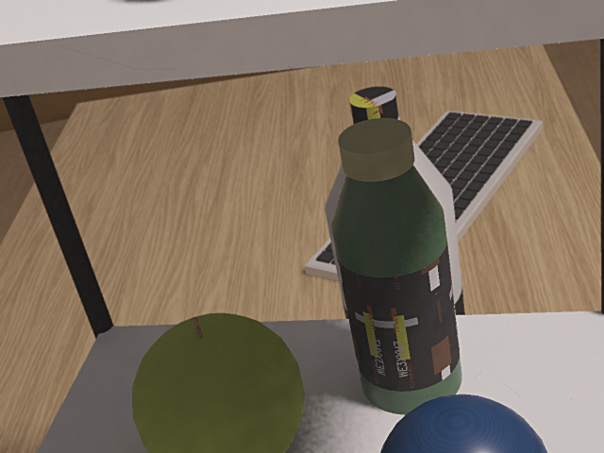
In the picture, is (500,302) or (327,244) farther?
(327,244)

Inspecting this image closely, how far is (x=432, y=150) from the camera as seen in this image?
1.12 metres

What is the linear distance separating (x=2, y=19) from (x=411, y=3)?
101 mm

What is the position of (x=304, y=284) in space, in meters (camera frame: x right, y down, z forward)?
(0.002, 0.061, 0.966)

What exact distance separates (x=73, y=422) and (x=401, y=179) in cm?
21.5

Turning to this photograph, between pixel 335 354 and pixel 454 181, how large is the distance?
2.004 ft

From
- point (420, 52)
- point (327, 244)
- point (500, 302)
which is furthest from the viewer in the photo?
point (327, 244)

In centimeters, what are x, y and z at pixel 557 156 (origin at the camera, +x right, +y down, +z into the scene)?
(30.2, -8.3, 109.0)

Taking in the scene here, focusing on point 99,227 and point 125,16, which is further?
point 99,227

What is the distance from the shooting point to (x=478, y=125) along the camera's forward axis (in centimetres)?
115.1

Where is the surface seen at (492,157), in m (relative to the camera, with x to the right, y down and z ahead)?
(0.223, -0.081, 1.081)

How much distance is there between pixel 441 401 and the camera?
1.124 ft

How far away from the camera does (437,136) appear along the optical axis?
114.7 cm

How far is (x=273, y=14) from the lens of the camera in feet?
0.63

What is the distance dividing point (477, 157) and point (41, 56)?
92.1 centimetres

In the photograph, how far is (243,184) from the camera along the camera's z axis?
3.829 ft

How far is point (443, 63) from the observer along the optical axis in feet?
4.48

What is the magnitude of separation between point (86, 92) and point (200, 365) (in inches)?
139.30

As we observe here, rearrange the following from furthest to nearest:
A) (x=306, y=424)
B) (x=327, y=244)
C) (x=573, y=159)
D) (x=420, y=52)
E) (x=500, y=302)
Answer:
1. (x=573, y=159)
2. (x=327, y=244)
3. (x=500, y=302)
4. (x=306, y=424)
5. (x=420, y=52)

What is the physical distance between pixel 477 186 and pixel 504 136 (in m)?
0.12

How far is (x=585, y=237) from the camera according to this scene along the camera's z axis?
94.8 cm

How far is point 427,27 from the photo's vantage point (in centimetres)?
18.8
